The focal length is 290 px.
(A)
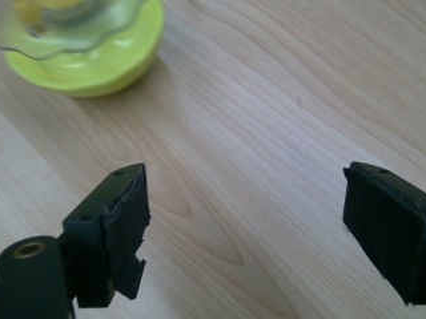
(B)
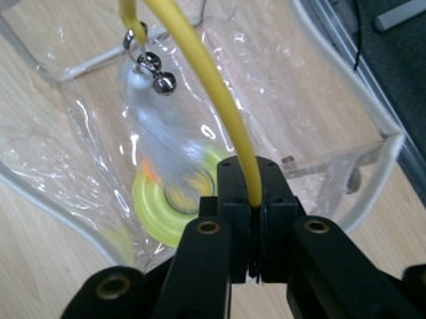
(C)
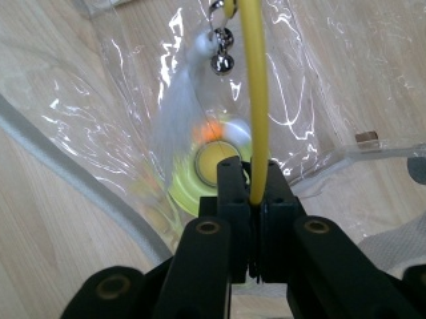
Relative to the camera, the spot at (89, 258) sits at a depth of 10.8 inches.
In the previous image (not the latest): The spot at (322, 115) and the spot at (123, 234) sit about 12.0 inches from each other.
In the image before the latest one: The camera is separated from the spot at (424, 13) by 52.3 inches.
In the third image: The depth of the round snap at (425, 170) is 12.7 inches.
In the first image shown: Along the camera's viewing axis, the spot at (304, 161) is 7.0 inches out.
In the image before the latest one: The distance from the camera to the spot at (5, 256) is 12.3 inches.
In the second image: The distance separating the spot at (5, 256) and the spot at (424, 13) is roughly 69.8 inches.
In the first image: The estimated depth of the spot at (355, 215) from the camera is 3.6 inches.
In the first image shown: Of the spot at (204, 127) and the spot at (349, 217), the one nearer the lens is the spot at (349, 217).
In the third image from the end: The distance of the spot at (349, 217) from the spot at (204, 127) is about 4.3 inches.
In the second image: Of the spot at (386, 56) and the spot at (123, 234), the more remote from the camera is the spot at (386, 56).
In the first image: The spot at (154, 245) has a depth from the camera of 6.4 inches.
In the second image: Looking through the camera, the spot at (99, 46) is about 14.0 inches away.
